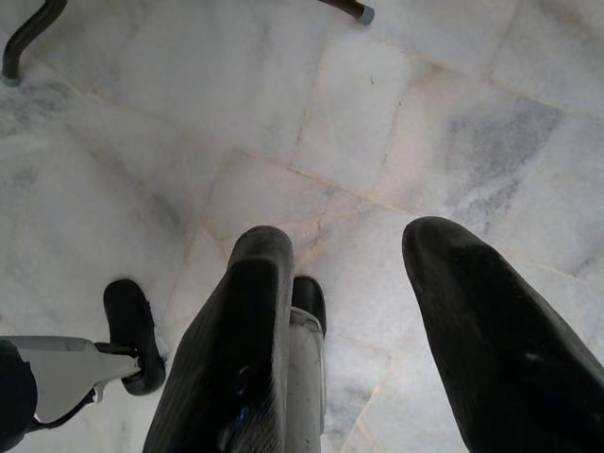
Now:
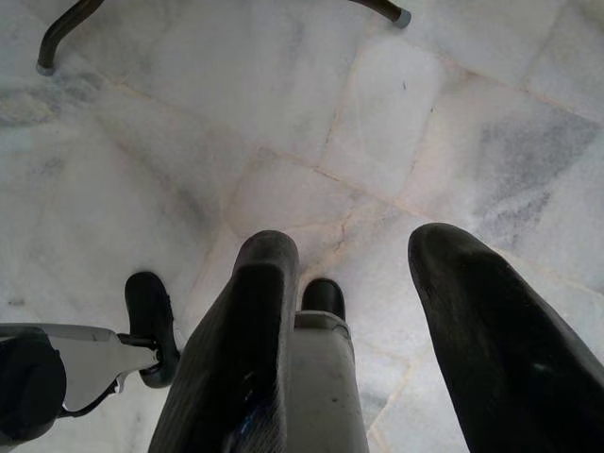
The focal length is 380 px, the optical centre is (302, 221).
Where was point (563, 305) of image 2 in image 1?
[538, 288]
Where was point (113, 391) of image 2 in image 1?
[91, 400]
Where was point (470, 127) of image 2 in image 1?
[438, 119]
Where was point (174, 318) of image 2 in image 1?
[154, 324]
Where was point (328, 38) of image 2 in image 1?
[295, 37]
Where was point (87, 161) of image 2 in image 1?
[59, 171]
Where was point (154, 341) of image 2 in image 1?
[135, 348]
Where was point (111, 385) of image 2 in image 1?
[89, 394]
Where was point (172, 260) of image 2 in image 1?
[150, 265]
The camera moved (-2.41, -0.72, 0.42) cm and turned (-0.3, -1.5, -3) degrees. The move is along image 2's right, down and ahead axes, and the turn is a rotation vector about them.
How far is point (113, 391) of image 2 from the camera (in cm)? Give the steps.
Match in image 1: (91, 400)
Lens distortion: small
Corrected for the turn = (91, 400) rotated by (0.3, 1.5, 3) degrees = (95, 384)
Parallax in x = 95 - 113 = -18 px
Pixels from centre = 95 - 302 = -207 px
Depth = (focal length · move right - pixels from centre · move ahead) / parallax = (380 · (-2.41) - (-207) · 0.42) / (-18) = (-915.8 - (-86.94)) / (-18) = -828.86 / (-18) = 46.0 cm
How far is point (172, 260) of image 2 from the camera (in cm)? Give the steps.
Match in image 1: (150, 265)
Lens distortion: small
Corrected for the turn = (150, 265) rotated by (0.3, 1.5, 3) degrees = (159, 255)
Parallax in x = 159 - 172 = -13 px
Pixels from centre = 159 - 302 = -143 px
Depth = (focal length · move right - pixels from centre · move ahead) / parallax = (380 · (-2.41) - (-143) · 0.42) / (-13) = (-915.8 - (-60.06)) / (-13) = -855.74 / (-13) = 65.8 cm
